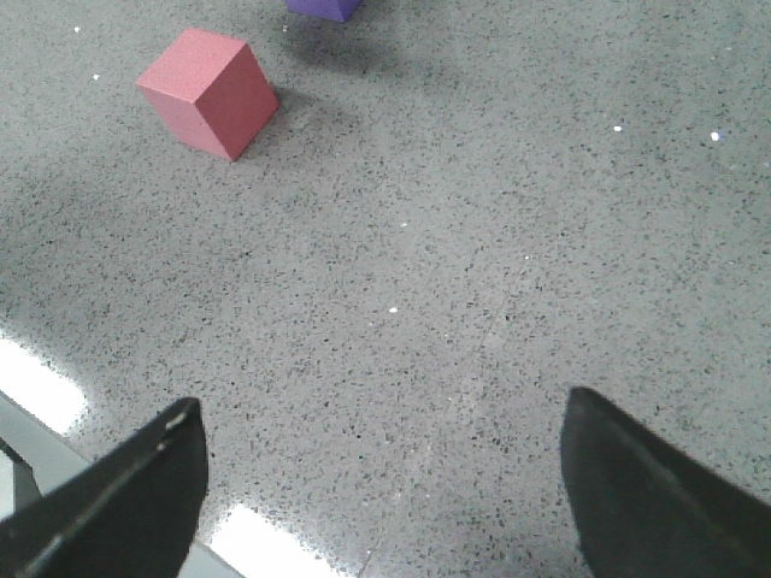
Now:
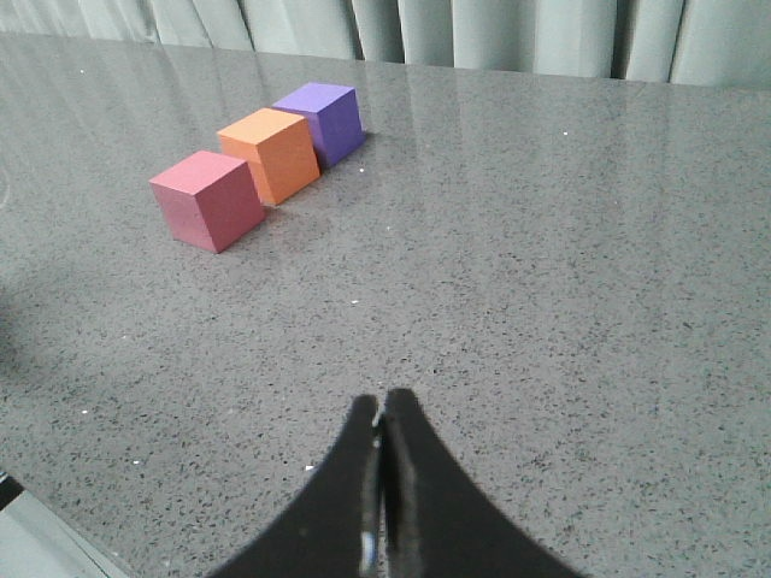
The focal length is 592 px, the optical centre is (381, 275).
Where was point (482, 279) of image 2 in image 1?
[551, 186]
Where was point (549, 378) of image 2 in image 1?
[641, 324]
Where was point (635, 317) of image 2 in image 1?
[741, 233]
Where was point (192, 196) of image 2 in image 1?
[191, 104]
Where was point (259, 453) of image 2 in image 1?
[328, 426]
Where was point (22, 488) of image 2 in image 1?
hidden
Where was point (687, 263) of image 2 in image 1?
out of view
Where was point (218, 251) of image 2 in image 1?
[233, 158]
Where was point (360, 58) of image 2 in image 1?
out of view
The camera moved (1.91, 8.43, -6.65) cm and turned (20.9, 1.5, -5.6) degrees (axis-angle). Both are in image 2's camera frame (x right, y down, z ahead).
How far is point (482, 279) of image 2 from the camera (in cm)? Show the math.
Same point in image 1: (551, 186)
Lens distortion: small
Corrected for the turn = (551, 186) rotated by (-20.9, -1.5, 5.6) degrees = (534, 421)
Shift in y = 421 − 279 = 142 px
Pixels from centre = 421 − 275 = 146 px
Depth = (focal length × move down − pixels from centre × move ahead) ÷ shift = (592 × 8.43 − 146 × (-6.65)) ÷ 142 = (4990.56 − (-970.9)) ÷ 142 = 5961.46 ÷ 142 = 42.0 cm
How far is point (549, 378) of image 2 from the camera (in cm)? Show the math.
Same point in image 1: (641, 324)
Lens distortion: small
Corrected for the turn = (641, 324) rotated by (-20.9, -1.5, 5.6) degrees = (633, 585)
Shift in y = 585 − 378 = 207 px
Pixels from centre = 585 − 275 = 310 px
Depth = (focal length × move down − pixels from centre × move ahead) ÷ shift = (592 × 8.43 − 310 × (-6.65)) ÷ 207 = (4990.56 − (-2061.5)) ÷ 207 = 7052.06 ÷ 207 = 34.1 cm
